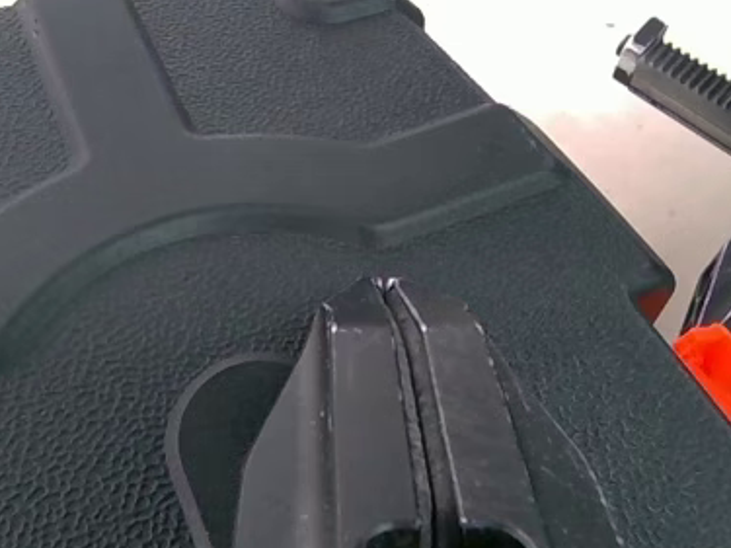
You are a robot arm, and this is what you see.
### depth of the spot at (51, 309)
95 millimeters

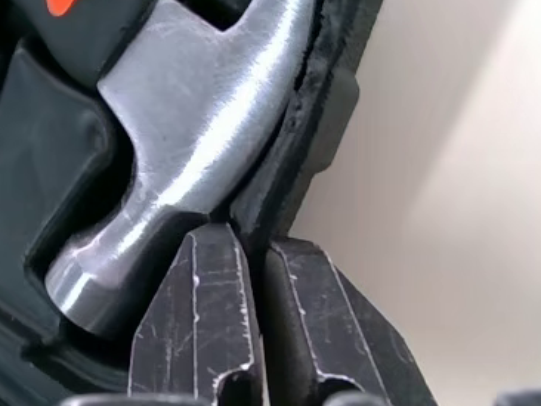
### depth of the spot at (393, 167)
138 millimeters

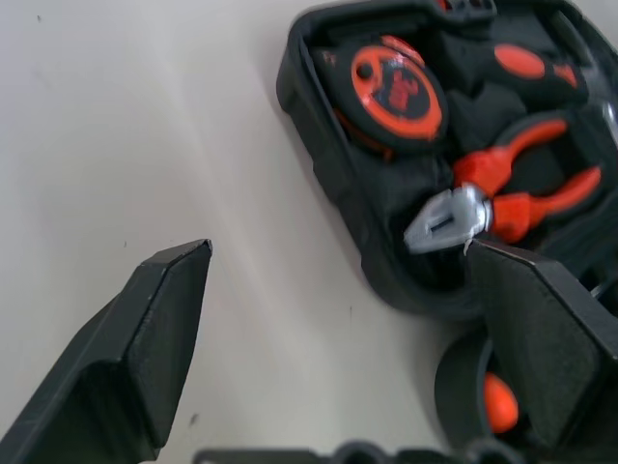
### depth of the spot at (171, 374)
73 millimeters

